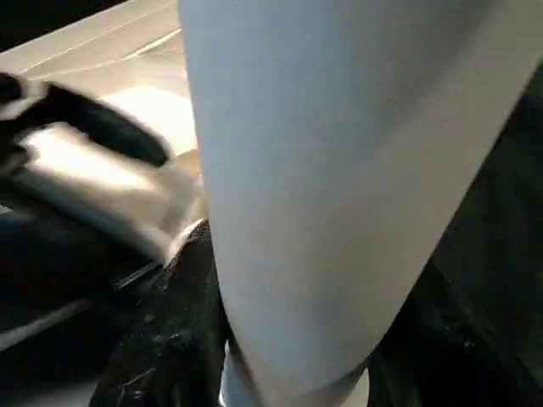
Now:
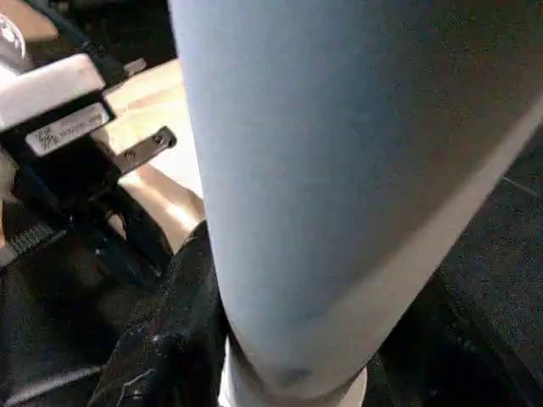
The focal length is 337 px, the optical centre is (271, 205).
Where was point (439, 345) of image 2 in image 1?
on the gripper
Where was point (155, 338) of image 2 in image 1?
on the gripper
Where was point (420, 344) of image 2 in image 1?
on the gripper
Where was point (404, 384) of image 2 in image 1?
on the gripper
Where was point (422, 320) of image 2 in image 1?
on the gripper
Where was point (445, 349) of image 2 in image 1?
on the gripper
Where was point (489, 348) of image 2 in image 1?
on the gripper
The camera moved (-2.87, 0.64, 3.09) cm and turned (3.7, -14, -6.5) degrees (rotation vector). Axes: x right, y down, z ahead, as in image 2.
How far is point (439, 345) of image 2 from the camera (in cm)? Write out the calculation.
Match in image 1: it moves with the camera, so can't triangulate
Depth ≈ 6.8 cm
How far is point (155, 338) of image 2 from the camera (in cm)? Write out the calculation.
Match in image 1: it moves with the camera, so can't triangulate
Depth ≈ 6.2 cm
